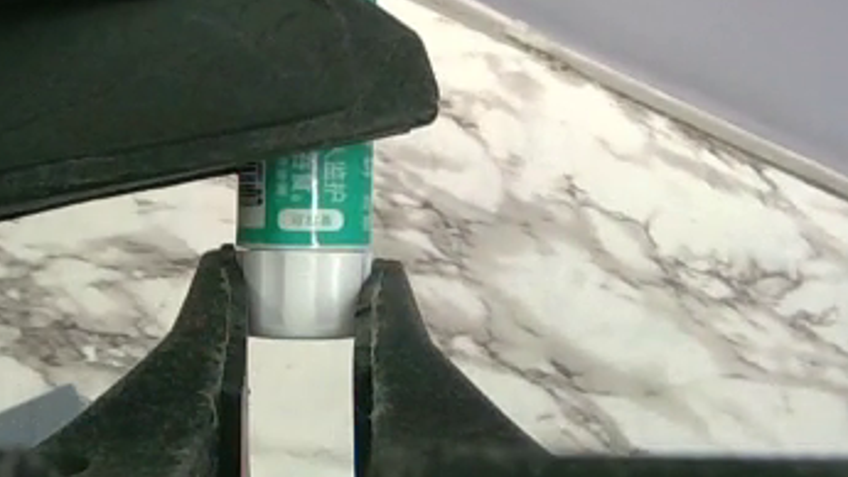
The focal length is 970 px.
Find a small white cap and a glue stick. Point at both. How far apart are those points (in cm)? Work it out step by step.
Small white cap: pixel (301, 286), depth ≈ 12.9 cm
Glue stick: pixel (301, 200), depth ≈ 12.9 cm
Gap across the image ≈ 1.1 cm
Depth gap = 12.9 - 12.9 = 0.0 cm
Total distance = √(gap across the image² + depth gap²) = √(1.1² + 0.0²) = 1.1 cm
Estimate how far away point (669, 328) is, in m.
0.53
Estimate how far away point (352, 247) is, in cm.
13.2
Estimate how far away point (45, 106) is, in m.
0.11
